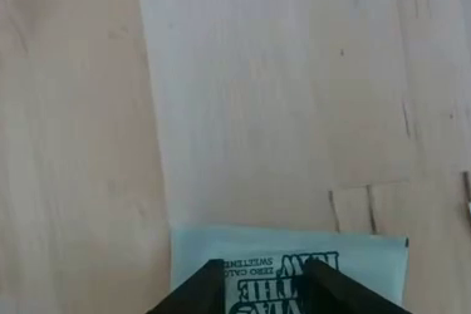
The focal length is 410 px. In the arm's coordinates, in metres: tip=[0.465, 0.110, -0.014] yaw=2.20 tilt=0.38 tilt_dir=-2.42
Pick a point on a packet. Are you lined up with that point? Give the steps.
Packet: pixel (285, 284)
Spot straight below the gripper: (269, 279)
Error right in the picture ≈ 0.004 m
Error up in the picture ≈ 0.000 m
Picture right, in the arm's axes = (cos(yaw), sin(yaw)) = (cos(2.20), sin(2.20)) = (-0.589, 0.808)
Picture up, in the arm's axes = (-sin(yaw), cos(yaw)) = (-0.808, -0.589)
Move = error right × picture right + error up × picture up = 0.004 × (-0.589, 0.808) + 0.000 × (-0.808, -0.589) = (-0.002, 0.003) m
Goal = tip + move = (0.465, 0.110) + (-0.002, 0.003) = (0.463, 0.113) m
Distance to move = √((-0.002)² + 0.003²) = 0.004 m
Lined up (within 0.02 m)? 0.004 < 0.02, so yes
